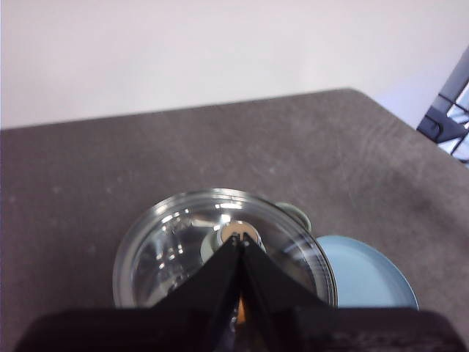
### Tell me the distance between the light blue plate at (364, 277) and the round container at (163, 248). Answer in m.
0.356 metres

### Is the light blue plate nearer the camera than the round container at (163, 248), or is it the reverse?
the round container

